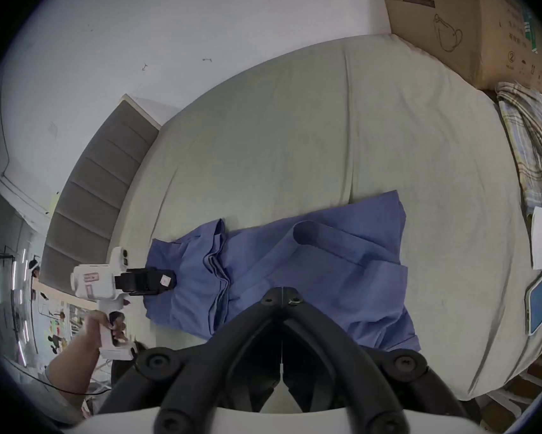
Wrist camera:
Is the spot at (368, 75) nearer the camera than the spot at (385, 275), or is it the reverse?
the spot at (385, 275)

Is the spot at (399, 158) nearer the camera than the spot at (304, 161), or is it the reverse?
the spot at (399, 158)

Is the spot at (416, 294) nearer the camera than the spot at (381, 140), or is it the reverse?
the spot at (416, 294)

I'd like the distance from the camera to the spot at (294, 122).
approx. 342 mm

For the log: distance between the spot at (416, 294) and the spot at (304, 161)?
approx. 253 mm

